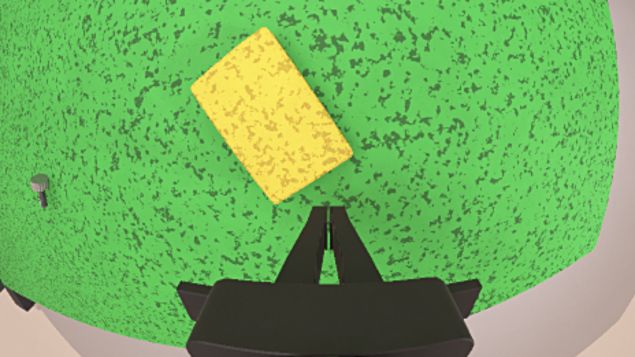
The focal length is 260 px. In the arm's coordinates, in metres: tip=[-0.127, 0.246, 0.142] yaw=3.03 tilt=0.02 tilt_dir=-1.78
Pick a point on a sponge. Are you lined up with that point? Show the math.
Sponge: pixel (271, 116)
Spot straight below the gripper: (328, 187)
Offset right in the image ≈ -0.035 m
Offset up in the image ≈ 0.057 m
Image right, in the arm's axes = (cos(yaw), sin(yaw)) = (cos(3.03), sin(3.03)) = (-0.994, 0.111)
Image up, in the arm's axes = (-sin(yaw), cos(yaw)) = (-0.111, -0.994)
Move = offset right · image right + offset up · image up = -0.035 · (-0.994, 0.111) + 0.057 · (-0.111, -0.994) = (0.028, -0.061) m
Goal = tip + move = (-0.127, 0.246) + (0.028, -0.061) = (-0.099, 0.185) m
Length of the move = √(0.028² + (-0.061)²) = 0.067 m
Lined up (within 0.02 m)? 0.067 ≥ 0.02, so no
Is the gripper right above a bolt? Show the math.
Bolt: pixel (41, 186)
Spot straight below the gripper: (328, 187)
Offset right in the image ≈ -0.350 m
Offset up in the image ≈ -0.006 m
Image right, in the arm's axes = (cos(yaw), sin(yaw)) = (cos(3.03), sin(3.03)) = (-0.994, 0.111)
Image up, in the arm's axes = (-sin(yaw), cos(yaw)) = (-0.111, -0.994)
Move = offset right · image right + offset up · image up = -0.350 · (-0.994, 0.111) + (-0.006) · (-0.111, -0.994) = (0.349, -0.033) m
Goal = tip + move = (-0.127, 0.246) + (0.349, -0.033) = (0.222, 0.213) m
Length of the move = √(0.349² + (-0.033)²) = 0.351 m
Lined up (within 0.02 m)? 0.351 ≥ 0.02, so no
